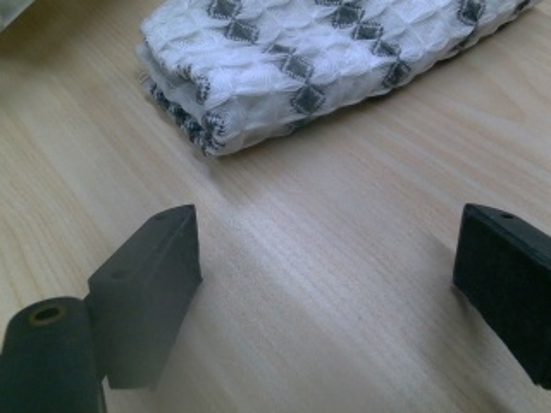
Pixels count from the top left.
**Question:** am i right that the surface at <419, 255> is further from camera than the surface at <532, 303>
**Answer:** Yep.

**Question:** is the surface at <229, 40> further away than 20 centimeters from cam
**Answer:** Nope.

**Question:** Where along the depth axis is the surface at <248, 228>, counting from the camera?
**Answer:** The surface at <248, 228> sits about 11.4 centimeters away.

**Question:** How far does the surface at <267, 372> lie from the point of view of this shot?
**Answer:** Depth: 9.3 centimeters.

